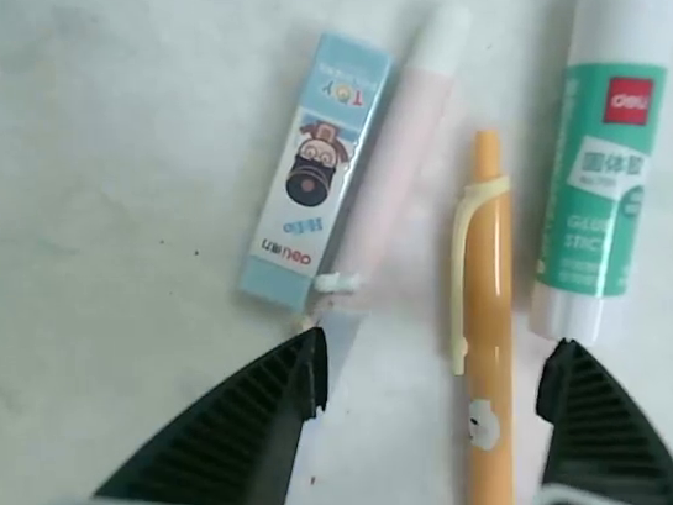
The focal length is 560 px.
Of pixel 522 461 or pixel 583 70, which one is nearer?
pixel 583 70

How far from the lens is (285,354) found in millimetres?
119

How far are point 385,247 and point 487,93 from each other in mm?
43

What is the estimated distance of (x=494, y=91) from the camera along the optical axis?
0.417ft

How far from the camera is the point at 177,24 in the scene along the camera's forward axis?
0.130 metres

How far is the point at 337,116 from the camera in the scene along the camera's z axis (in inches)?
4.66

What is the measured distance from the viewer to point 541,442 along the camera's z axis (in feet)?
0.480

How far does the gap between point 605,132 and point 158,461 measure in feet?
0.339

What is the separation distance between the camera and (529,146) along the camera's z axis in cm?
12.9

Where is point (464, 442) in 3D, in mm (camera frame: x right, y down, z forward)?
(35, 51, 149)

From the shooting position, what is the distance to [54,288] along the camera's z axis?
0.486 feet

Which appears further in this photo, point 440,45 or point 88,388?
point 88,388

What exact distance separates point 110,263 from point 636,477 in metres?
0.124

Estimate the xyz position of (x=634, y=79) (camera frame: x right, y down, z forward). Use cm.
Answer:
(5.9, -3.4, 10.9)

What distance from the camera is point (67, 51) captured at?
0.134m

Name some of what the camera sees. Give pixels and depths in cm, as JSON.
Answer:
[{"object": "orange pen", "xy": [482, 333], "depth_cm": 13.3}, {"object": "eraser", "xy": [316, 166], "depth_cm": 12.1}, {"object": "pale pink pen", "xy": [401, 147], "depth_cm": 12.5}, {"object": "glue stick", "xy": [599, 147], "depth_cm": 11.3}]

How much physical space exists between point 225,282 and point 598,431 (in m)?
0.092
